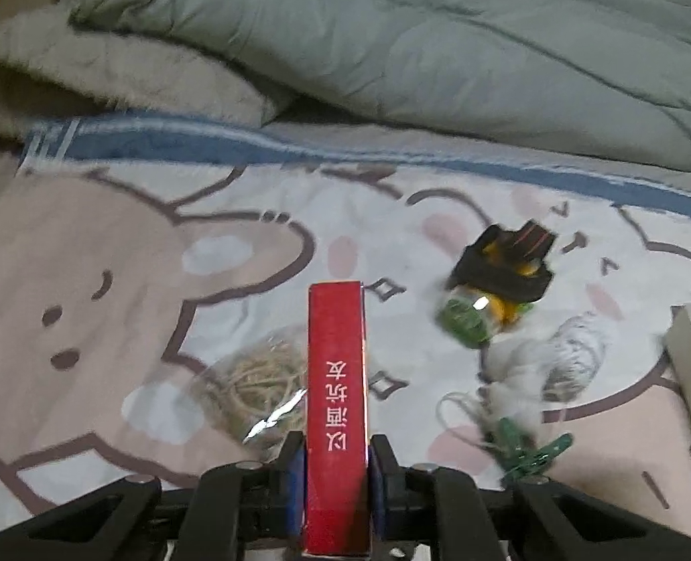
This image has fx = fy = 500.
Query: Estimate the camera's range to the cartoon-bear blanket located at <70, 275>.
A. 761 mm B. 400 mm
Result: B
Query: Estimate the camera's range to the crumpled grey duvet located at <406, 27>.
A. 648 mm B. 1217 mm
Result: A
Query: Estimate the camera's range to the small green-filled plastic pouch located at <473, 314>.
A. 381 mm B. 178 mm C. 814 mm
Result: A
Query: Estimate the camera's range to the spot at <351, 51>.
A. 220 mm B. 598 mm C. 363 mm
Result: B
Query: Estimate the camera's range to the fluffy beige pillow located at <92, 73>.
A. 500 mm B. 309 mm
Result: A
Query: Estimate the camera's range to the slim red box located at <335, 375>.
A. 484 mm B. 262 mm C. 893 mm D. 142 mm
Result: D
